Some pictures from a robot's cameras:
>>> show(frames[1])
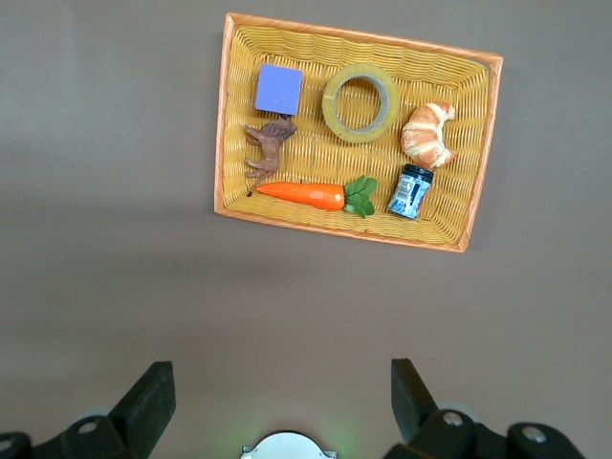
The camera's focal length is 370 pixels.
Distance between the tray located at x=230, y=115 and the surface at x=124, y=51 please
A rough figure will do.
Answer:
Best guess: 209 mm.
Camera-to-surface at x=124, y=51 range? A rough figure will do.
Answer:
Close to 574 mm.
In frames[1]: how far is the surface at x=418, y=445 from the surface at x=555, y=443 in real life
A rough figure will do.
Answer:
About 35 mm apart.
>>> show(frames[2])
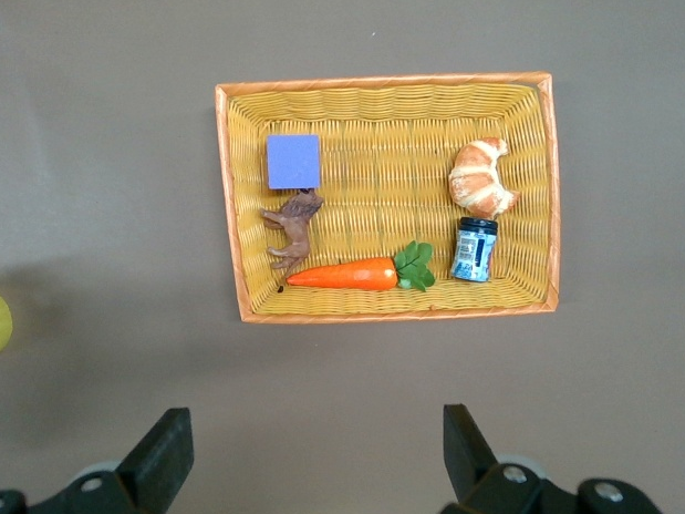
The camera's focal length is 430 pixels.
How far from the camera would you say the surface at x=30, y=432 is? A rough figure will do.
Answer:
598 mm from the camera.
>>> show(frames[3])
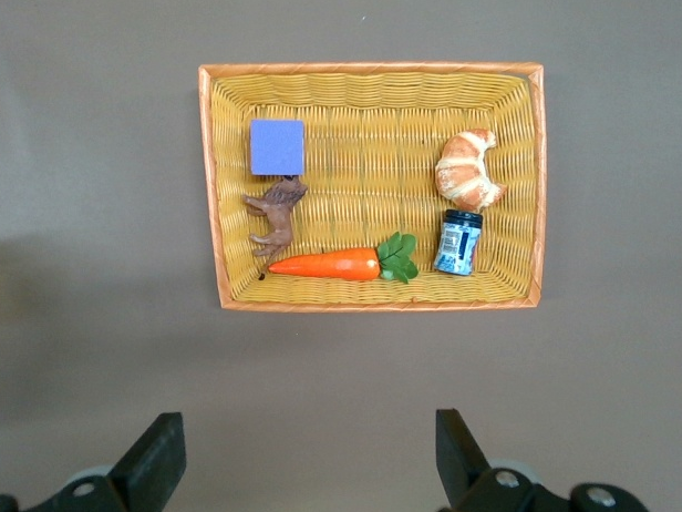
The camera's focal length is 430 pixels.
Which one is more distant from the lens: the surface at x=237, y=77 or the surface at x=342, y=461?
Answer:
The surface at x=342, y=461 is the farther one.
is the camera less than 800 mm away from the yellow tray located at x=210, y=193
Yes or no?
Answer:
Yes.
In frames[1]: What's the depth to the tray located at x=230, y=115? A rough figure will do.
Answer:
About 543 mm.
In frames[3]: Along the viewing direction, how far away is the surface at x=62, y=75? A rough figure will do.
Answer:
About 537 mm from the camera.
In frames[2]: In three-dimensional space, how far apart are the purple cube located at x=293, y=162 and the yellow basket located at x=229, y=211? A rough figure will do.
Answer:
Best guess: 93 mm.
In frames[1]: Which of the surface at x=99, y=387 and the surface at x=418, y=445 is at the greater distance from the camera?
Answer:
The surface at x=99, y=387, I'd say.
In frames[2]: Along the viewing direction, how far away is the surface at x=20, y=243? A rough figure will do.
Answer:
573 mm, roughly.
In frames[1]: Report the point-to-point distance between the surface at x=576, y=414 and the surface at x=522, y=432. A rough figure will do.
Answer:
Close to 784 mm.
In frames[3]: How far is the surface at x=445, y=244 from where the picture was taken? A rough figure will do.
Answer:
That's 535 mm.
